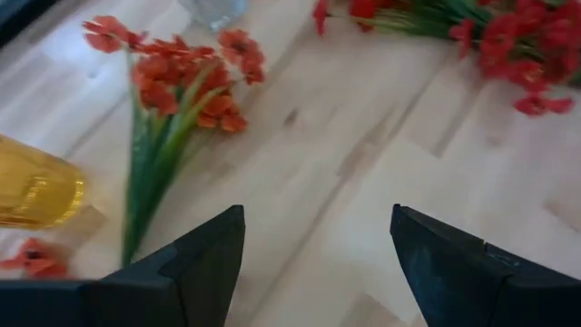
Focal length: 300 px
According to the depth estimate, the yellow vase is 8.6 inches from the camera.
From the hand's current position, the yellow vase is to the left.
